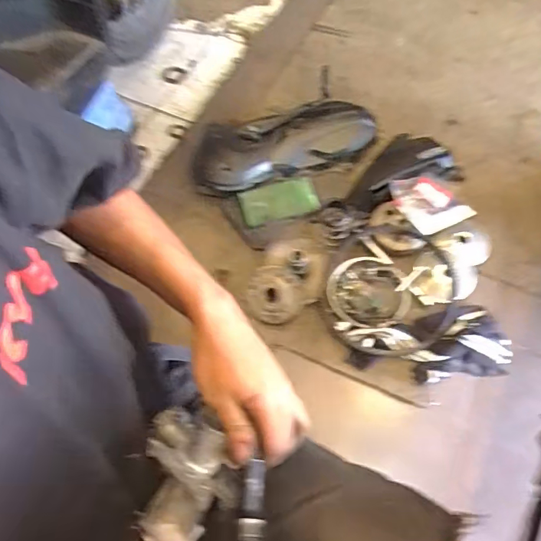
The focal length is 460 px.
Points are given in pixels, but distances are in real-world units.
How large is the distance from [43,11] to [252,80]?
52.5 cm

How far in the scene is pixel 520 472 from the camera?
726mm

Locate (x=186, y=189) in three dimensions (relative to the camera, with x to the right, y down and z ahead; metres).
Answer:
(-0.178, -0.175, 1.090)

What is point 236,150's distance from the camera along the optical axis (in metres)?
1.057

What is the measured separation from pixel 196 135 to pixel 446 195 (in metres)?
0.589

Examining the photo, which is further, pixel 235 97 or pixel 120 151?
pixel 235 97

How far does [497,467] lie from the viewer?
0.747 metres

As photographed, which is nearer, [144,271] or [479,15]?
[144,271]

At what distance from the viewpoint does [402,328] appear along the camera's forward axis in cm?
85.6

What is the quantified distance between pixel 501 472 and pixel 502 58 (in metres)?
1.106

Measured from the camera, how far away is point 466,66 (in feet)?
4.059

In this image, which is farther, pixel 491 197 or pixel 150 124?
pixel 150 124

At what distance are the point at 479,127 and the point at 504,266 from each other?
1.348ft

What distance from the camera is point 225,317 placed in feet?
1.335

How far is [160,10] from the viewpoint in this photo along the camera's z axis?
1.422 metres

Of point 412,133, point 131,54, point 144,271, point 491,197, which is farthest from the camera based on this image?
point 131,54

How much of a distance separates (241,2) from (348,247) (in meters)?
1.005

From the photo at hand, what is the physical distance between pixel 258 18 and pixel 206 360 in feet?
4.185

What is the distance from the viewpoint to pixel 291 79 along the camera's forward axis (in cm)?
124.6

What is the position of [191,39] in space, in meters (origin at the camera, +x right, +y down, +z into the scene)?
(-0.208, -0.645, 1.426)

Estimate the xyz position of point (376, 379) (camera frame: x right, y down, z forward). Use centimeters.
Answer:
(20.7, 21.2, 84.7)

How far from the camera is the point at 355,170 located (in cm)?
108.3

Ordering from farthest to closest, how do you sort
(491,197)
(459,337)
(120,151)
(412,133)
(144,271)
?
(412,133), (491,197), (459,337), (144,271), (120,151)
